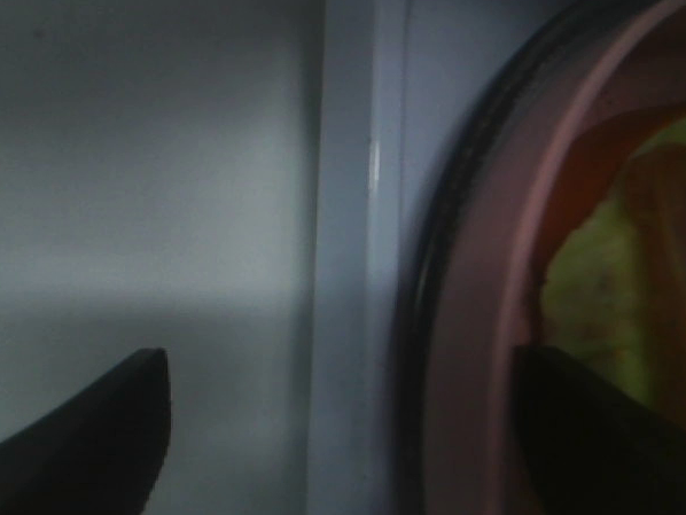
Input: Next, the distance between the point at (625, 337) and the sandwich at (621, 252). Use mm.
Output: 19 mm
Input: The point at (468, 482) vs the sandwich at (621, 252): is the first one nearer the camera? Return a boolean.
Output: true
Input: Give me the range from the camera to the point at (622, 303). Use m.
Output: 0.127 m
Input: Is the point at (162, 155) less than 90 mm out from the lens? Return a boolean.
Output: false
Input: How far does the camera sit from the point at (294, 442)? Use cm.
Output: 16.7 cm
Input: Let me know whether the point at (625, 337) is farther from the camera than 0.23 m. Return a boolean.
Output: false
